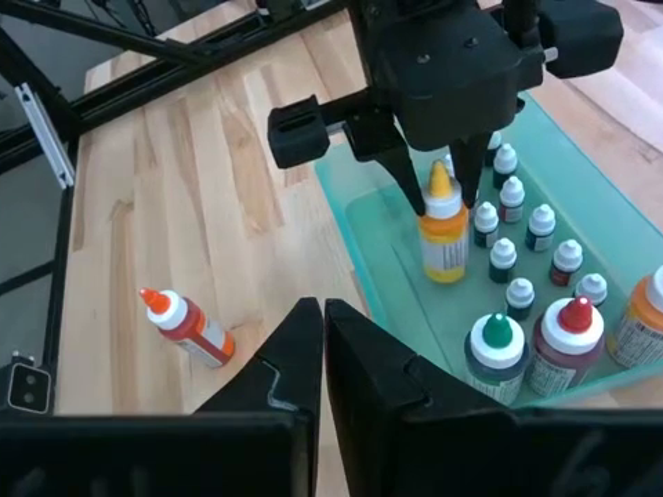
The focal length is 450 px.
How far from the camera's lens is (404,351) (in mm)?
80

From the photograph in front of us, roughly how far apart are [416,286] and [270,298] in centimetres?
13.4

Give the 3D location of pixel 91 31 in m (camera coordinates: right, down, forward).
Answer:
(-0.315, -0.287, 0.559)

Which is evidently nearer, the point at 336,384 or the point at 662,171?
the point at 336,384

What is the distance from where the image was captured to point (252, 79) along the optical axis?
0.618 meters

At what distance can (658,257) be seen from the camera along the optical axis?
31.1cm

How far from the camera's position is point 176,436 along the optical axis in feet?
0.109

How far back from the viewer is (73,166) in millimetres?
626

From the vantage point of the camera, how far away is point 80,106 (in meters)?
0.675

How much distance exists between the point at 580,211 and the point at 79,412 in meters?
0.480

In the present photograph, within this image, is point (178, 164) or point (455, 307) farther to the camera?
point (178, 164)

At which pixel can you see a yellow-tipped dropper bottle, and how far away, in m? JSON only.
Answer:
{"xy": [442, 236], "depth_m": 0.322}

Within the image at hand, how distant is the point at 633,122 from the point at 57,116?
71.1 cm

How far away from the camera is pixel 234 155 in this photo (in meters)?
0.543

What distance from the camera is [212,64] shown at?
0.648 m

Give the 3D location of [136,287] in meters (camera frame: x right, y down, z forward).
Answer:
(-0.212, 0.043, 0.471)

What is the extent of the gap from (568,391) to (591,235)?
0.470 feet

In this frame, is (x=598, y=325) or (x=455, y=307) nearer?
(x=598, y=325)
